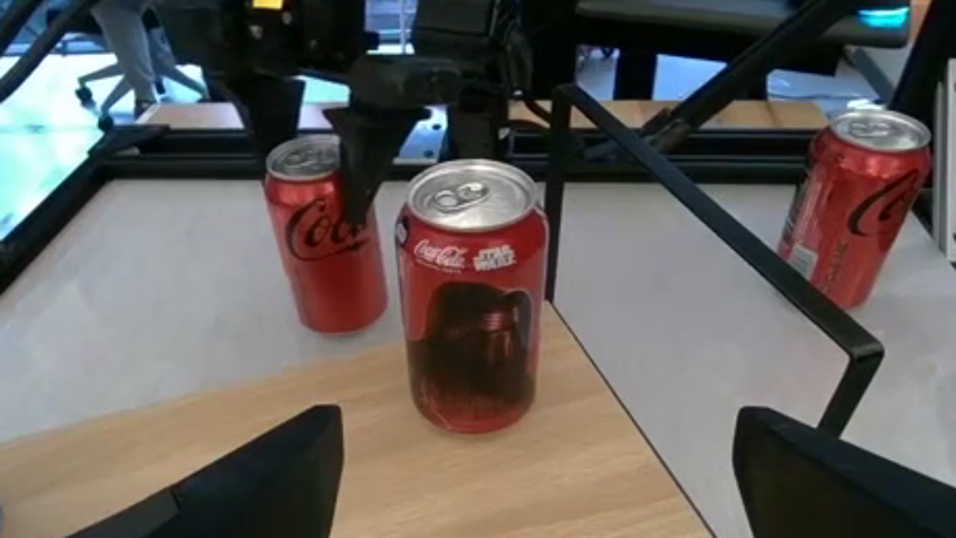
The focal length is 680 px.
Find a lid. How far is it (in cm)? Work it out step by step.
Position in the image: (471, 193)
Opposite edges: (411, 195), (536, 195)
Span in pixels = 536 - 411 = 125 px
Physical span ≈ 5.2 cm
Distance from the camera = focal length * physical span / span in pixels = 680 * 5.2 / 125 = 28.3 cm
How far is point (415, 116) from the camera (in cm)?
35.7
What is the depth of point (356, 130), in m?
0.359
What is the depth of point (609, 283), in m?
0.495
